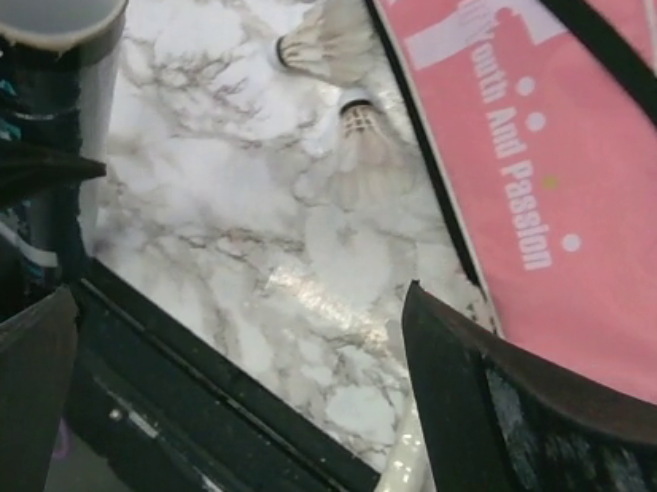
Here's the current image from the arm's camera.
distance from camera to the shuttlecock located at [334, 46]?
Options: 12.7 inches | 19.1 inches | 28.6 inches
19.1 inches
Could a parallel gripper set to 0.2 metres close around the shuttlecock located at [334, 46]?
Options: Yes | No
Yes
